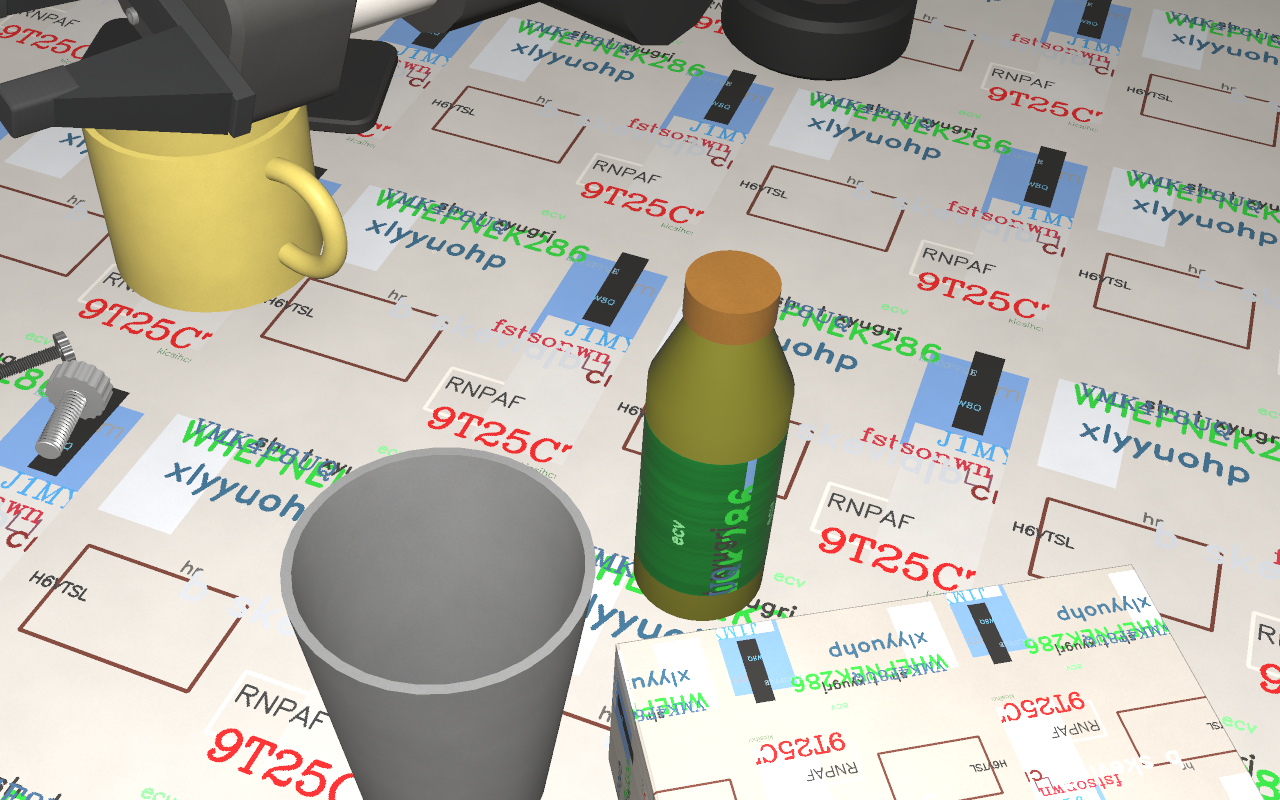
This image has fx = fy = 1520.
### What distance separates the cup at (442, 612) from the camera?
roughly 49.6 centimetres

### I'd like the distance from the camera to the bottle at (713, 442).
roughly 48.6 centimetres

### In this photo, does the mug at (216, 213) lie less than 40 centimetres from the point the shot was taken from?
nope

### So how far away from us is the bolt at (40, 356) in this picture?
roughly 61.9 centimetres

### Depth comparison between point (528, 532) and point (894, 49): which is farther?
point (894, 49)

